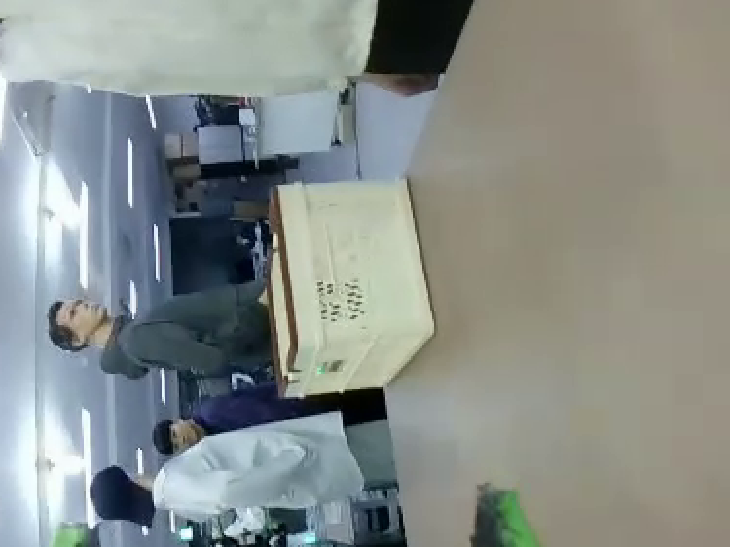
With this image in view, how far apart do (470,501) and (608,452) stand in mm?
380

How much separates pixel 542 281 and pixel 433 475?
513 millimetres

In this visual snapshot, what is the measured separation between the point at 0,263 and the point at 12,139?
88.7 centimetres

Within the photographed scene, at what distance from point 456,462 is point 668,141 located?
24.11 inches

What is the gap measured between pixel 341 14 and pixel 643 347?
1.820 feet

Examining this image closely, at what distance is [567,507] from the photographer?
1.949ft

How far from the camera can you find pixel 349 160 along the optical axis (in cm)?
573.4

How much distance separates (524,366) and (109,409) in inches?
221.26

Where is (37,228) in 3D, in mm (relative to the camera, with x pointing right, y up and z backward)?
(-2210, 332, -4445)

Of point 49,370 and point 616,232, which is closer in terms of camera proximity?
point 616,232

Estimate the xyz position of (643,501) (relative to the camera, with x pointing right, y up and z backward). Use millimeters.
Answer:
(204, -160, -466)

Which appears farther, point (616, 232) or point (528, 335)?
point (528, 335)

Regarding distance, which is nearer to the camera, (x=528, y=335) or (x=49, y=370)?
(x=528, y=335)

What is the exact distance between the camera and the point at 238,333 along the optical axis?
7.033 ft

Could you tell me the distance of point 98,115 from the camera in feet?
19.107

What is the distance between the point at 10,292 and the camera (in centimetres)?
384.5

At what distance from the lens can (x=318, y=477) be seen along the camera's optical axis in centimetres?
208.8

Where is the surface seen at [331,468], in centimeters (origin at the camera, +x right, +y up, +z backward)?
(-9.6, -59.4, -210.2)

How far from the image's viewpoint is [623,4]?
443mm

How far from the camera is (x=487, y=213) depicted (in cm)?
75.3

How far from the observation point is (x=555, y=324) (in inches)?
23.81

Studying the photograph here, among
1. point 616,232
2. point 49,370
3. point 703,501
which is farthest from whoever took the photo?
point 49,370

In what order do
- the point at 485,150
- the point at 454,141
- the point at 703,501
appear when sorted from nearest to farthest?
the point at 703,501 → the point at 485,150 → the point at 454,141
